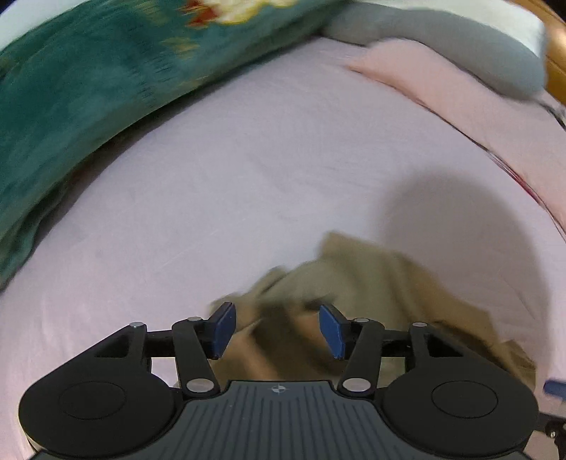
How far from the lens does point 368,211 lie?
32.9 centimetres

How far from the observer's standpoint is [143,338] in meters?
0.084

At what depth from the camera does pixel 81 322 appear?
0.959 ft

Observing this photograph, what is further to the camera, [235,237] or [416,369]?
[235,237]

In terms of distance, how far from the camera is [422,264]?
11.28 inches

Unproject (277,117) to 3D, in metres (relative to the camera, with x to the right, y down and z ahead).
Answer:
(-0.007, -0.236, 0.438)

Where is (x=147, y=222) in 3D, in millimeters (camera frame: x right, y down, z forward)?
(-195, -40, 357)

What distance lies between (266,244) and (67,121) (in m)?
0.372

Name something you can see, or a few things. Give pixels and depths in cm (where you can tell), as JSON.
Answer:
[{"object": "green blanket", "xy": [70, 98]}, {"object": "pale sheet", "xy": [230, 169], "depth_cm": 38.6}]

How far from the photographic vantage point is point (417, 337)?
0.083 m

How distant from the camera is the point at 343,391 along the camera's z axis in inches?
2.44

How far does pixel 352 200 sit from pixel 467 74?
1.294 feet

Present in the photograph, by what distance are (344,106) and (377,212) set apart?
0.248 m

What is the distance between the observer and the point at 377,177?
0.355m

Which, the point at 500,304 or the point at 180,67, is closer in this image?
the point at 500,304

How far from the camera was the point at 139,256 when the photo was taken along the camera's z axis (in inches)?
13.06

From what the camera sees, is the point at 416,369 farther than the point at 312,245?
No

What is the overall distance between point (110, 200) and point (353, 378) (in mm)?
468
